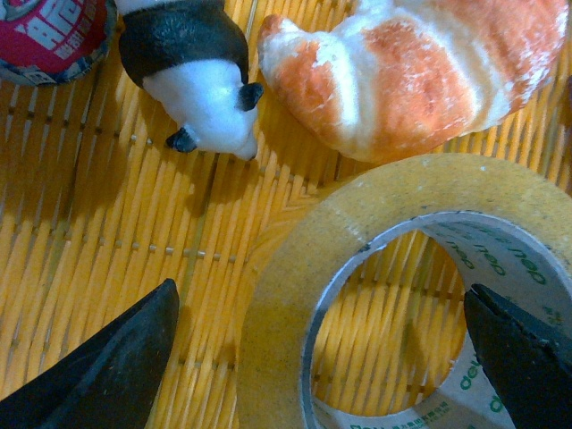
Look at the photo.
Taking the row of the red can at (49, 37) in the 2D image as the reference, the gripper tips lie below it.
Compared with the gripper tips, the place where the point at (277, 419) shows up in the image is lower.
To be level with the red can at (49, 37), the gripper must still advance 3 cm.
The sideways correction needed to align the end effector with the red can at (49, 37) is 7 cm to the left.
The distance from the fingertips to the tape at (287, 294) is 2 cm.
